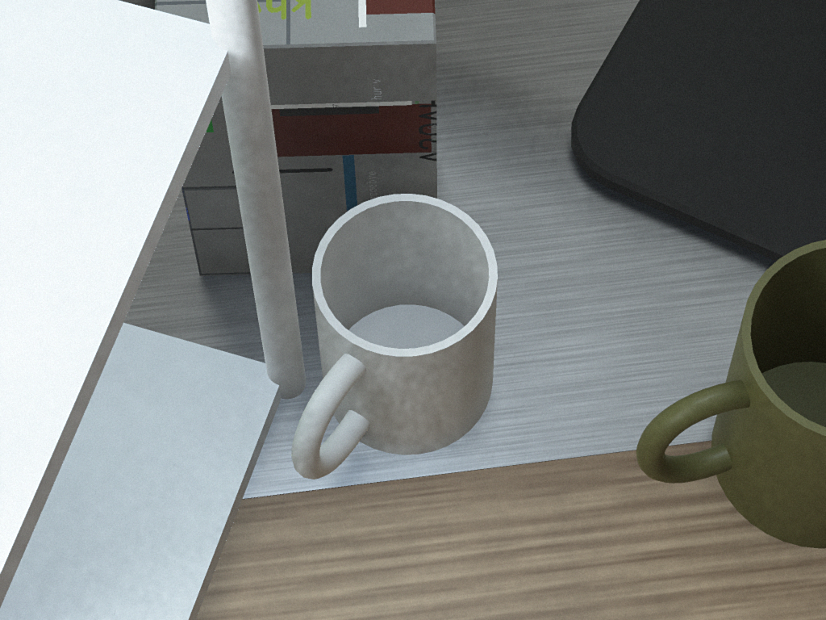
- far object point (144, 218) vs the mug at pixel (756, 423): mug at pixel (756, 423)
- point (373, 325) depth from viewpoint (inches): 33
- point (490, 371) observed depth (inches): 31
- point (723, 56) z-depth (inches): 35
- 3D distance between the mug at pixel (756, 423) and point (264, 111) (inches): 8
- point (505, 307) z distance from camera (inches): 33
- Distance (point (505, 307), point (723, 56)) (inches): 6
